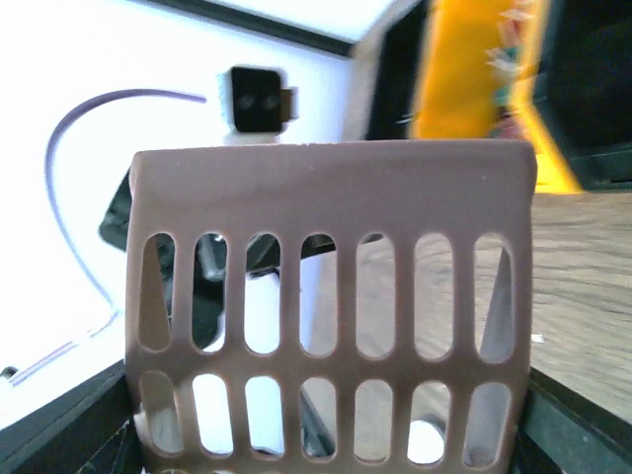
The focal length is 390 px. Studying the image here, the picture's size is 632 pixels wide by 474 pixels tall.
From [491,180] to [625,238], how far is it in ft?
0.700

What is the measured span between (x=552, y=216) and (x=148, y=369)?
290mm

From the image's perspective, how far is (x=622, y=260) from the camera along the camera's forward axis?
0.739 feet

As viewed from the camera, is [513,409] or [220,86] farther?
[220,86]

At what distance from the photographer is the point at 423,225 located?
0.248 ft

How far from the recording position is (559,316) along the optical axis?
0.848 ft

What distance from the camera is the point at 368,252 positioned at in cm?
57.9

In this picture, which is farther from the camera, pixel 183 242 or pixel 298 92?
pixel 298 92

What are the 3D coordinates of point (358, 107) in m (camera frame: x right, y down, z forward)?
(0.086, -0.249, 0.736)

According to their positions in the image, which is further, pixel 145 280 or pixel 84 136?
pixel 84 136

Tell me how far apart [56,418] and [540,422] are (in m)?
0.086

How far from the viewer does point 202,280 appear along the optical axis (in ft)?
1.013

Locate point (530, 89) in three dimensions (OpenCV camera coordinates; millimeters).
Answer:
(118, -81, 208)

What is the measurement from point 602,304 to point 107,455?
268mm

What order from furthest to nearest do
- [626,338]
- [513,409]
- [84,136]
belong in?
[84,136]
[626,338]
[513,409]

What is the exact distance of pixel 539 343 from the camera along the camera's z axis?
270 mm

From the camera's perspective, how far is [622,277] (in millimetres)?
224

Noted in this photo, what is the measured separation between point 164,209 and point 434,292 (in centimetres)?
36.5

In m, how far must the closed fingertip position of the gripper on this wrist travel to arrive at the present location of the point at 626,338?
0.215

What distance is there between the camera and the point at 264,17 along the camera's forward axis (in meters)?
0.776

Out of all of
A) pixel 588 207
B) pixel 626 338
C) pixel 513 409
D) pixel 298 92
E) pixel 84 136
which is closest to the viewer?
pixel 513 409

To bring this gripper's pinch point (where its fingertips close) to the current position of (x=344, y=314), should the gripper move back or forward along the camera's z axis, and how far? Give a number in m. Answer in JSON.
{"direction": "back", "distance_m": 0.018}

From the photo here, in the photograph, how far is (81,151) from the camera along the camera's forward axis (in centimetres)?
71.9

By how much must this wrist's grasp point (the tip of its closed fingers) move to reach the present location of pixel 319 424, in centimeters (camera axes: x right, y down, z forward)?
(0.8, 28.7, 56.3)

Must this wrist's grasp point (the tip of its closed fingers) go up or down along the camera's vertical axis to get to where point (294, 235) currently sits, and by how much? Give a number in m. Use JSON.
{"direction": "up", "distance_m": 0.035}

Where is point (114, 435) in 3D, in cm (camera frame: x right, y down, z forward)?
(-4.2, 4.2, 8.0)

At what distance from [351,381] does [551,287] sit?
0.815ft
